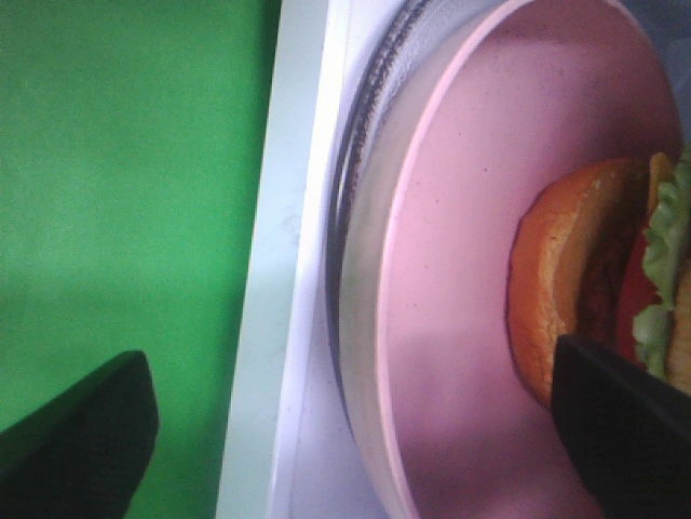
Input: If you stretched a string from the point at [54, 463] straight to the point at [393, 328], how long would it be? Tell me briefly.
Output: That's roughly 4.2 inches.
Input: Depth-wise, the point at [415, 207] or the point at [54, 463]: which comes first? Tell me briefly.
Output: Going with the point at [54, 463].
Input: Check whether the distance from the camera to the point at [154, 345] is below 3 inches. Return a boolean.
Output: False
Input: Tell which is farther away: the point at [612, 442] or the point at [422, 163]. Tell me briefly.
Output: I'd go with the point at [422, 163].
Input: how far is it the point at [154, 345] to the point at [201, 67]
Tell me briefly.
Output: About 3.5 inches.
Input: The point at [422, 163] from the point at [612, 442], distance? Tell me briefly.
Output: The distance is about 3.9 inches.
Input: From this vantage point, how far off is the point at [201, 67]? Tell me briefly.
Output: Depth: 6.8 inches.
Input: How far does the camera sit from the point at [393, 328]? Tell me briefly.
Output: Roughly 6.7 inches.
